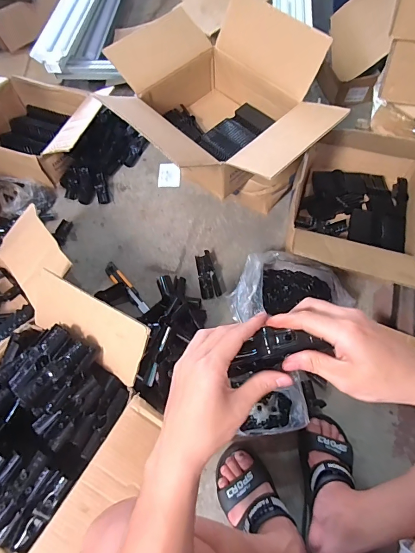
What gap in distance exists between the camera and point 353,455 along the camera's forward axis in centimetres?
70.0

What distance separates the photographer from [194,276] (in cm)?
93.9

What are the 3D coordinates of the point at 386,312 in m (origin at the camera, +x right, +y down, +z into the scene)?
(0.431, 0.086, 0.853)

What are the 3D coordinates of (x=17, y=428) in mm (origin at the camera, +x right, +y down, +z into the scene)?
(-333, 266, 622)

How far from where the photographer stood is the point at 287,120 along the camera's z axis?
0.81 metres

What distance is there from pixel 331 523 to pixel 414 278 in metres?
0.46

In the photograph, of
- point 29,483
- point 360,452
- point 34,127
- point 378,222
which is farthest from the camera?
point 34,127

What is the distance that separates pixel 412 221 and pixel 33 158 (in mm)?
1020

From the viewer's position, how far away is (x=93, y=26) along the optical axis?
130.8cm

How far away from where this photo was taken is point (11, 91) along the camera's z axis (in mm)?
1198

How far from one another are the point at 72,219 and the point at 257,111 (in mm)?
613

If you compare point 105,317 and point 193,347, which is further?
point 105,317

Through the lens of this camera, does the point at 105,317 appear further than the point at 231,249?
No

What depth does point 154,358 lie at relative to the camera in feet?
2.29

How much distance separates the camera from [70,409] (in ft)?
2.11

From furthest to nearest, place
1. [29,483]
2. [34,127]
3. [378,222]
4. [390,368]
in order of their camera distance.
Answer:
[34,127]
[378,222]
[29,483]
[390,368]

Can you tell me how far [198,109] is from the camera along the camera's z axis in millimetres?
1024

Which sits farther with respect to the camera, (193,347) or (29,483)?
(29,483)

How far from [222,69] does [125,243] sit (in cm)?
55.1

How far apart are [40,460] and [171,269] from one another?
1.703 ft

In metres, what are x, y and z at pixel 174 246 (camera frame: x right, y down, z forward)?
(-0.092, -0.085, 0.989)

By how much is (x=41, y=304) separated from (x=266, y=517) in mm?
594

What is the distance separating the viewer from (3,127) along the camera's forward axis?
122.1 centimetres
